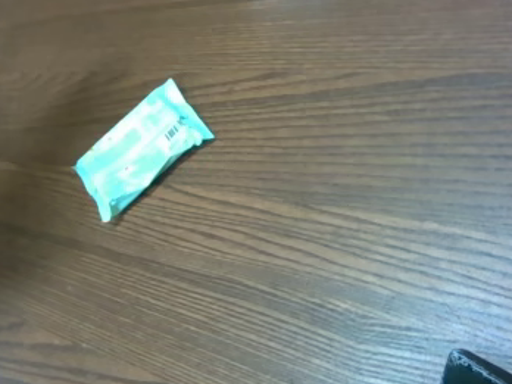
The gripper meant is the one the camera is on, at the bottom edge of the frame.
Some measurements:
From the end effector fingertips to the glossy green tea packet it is 36.9 centimetres.
